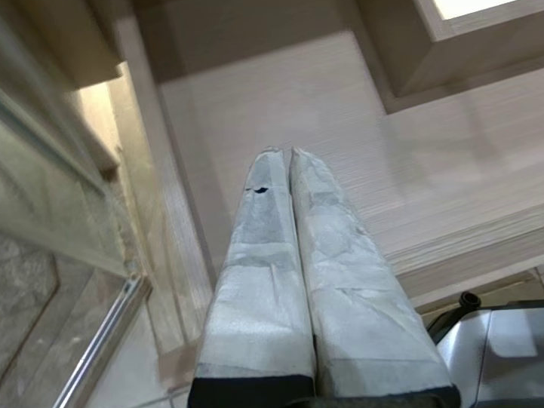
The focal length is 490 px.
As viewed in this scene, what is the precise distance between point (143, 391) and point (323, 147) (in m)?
0.341

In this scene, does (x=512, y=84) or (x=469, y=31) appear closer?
(x=469, y=31)

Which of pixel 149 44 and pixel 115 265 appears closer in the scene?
pixel 149 44

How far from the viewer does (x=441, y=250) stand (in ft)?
1.342

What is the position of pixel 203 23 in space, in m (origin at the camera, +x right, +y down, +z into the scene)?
(-0.065, -0.169, 0.450)

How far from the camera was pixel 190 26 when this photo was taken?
44.9cm

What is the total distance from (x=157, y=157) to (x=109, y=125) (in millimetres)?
266

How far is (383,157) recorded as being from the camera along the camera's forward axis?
0.440m

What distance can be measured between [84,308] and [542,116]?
508mm

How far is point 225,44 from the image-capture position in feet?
1.473

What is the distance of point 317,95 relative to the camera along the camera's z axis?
1.467 ft

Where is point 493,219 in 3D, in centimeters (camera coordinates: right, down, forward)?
(18.9, 1.2, 43.6)

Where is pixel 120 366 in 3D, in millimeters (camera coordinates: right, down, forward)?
(-173, 184, 555)

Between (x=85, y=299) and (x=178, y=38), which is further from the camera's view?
(x=85, y=299)

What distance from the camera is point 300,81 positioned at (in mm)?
448

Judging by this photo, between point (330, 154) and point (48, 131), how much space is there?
251 millimetres

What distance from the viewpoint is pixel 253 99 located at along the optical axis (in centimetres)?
44.1

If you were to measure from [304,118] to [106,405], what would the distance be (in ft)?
1.254

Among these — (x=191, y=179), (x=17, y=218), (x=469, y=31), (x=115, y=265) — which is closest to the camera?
(x=17, y=218)

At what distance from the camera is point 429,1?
13.77 inches

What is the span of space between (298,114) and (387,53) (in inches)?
3.59

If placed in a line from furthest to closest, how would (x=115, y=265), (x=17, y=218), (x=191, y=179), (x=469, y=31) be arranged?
(x=115, y=265)
(x=191, y=179)
(x=469, y=31)
(x=17, y=218)

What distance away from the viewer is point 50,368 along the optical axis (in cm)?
53.4
